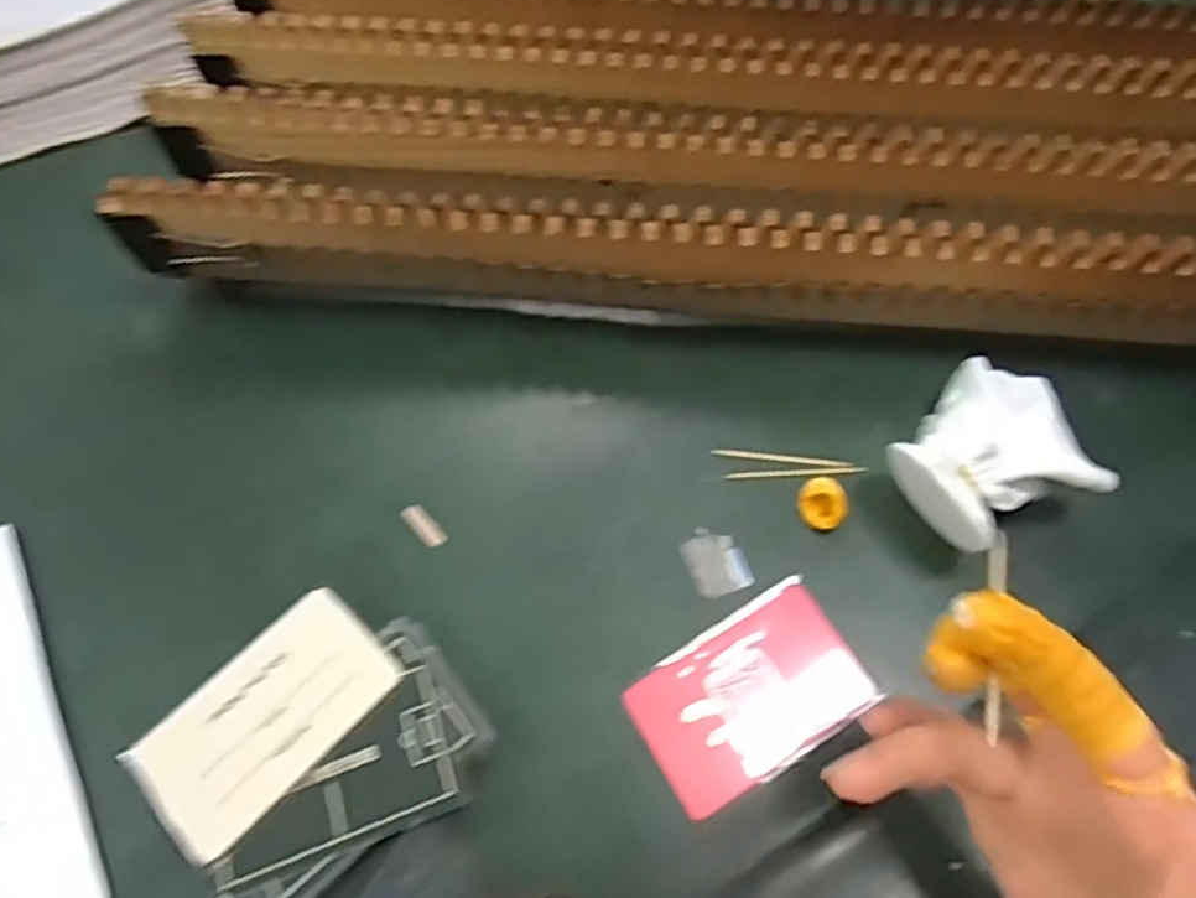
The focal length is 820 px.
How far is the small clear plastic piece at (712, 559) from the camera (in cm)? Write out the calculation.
Endpoints: (700, 528), (728, 594)
Real size: about 3.1 cm
Size in the image = sqrt((728 - 700)^2 + (594 - 528)^2) = 72 px
Distance from the camera = focal length * real size / size in the image = 820 * 3.1 / 72 = 35.3 cm
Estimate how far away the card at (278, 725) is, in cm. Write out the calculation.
Endpoints: (158, 817), (372, 632)
Real size: about 10.4 cm
Size in the image = sqrt((372 - 158)^2 + (817 - 632)^2) = 283 px
Distance from the camera = focal length * real size / size in the image = 820 * 10.4 / 283 = 30.1 cm
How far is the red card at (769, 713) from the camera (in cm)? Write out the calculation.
Endpoints: (656, 762), (842, 637)
Real size: about 8.8 cm
Size in the image = sqrt((842 - 656)^2 + (762 - 637)^2) = 224 px
Distance from the camera = focal length * real size / size in the image = 820 * 8.8 / 224 = 32.2 cm
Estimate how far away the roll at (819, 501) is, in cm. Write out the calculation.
Endpoints: (823, 475), (823, 533)
Real size: about 2.5 cm
Size in the image = 533 - 475 = 58 px
Distance from the camera = focal length * real size / size in the image = 820 * 2.5 / 58 = 35.3 cm
